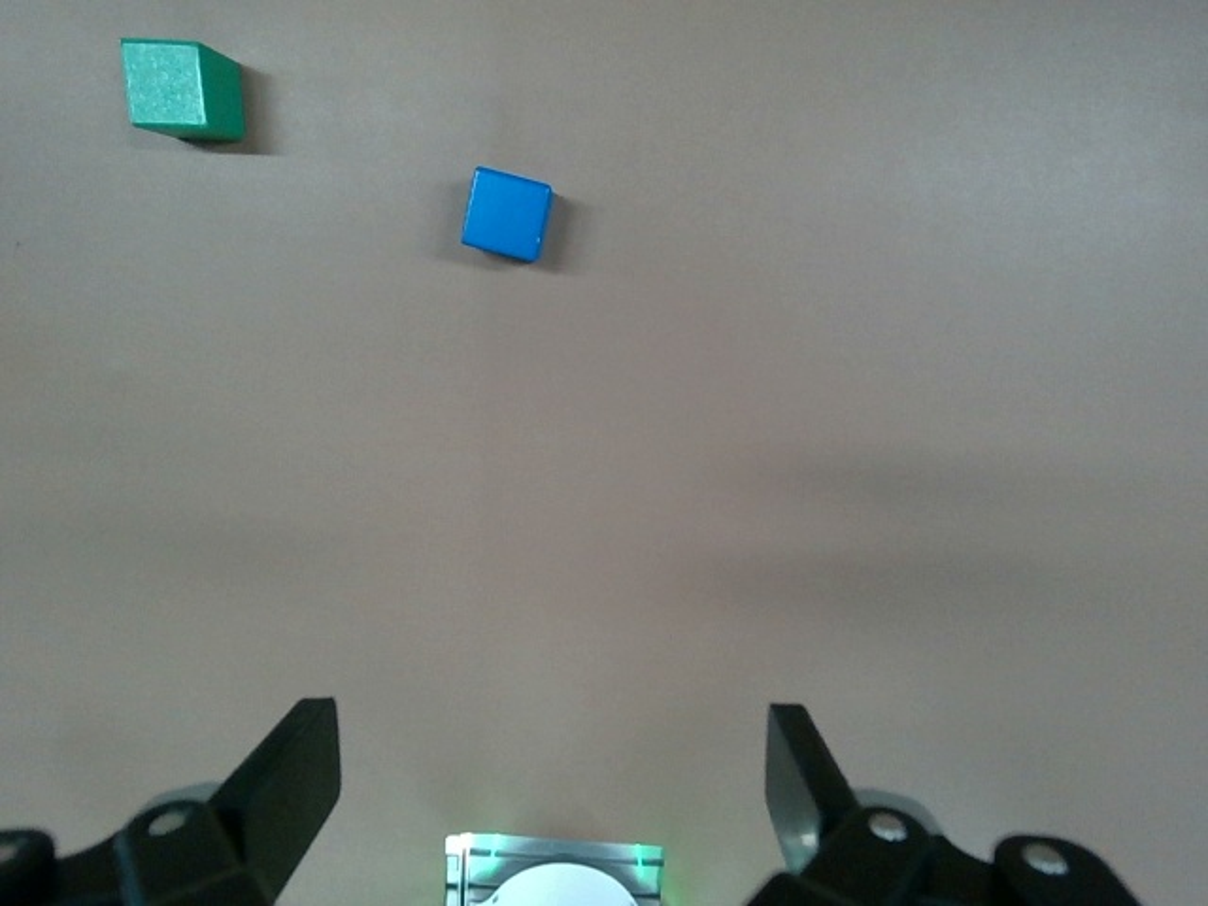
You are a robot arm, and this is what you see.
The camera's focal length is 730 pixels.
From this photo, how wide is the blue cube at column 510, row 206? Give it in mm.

52 mm

